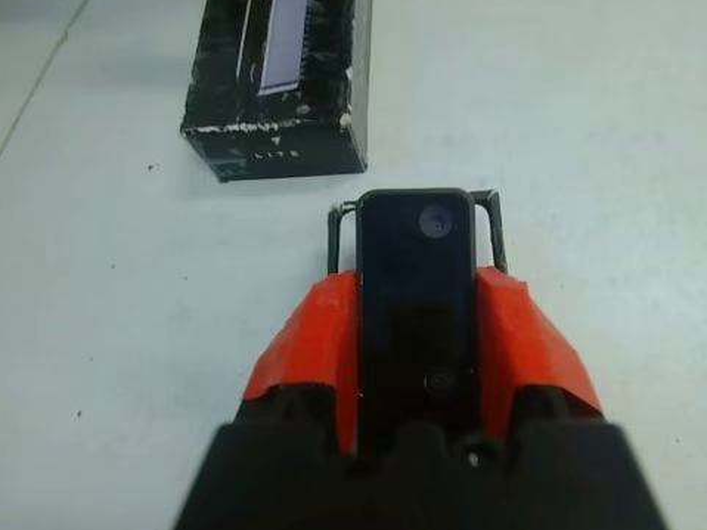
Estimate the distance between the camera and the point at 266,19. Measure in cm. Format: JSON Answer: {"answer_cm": 16}
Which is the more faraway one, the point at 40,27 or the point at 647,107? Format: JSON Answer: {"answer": "point at 40,27"}
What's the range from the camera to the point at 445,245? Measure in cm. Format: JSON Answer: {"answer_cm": 11}
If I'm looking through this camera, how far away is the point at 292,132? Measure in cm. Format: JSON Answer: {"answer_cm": 15}
